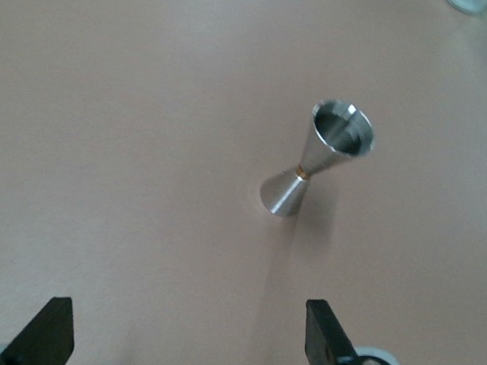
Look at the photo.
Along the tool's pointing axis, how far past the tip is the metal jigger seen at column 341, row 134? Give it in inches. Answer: About 5.3 inches, forward only.
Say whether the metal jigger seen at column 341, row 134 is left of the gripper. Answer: nope
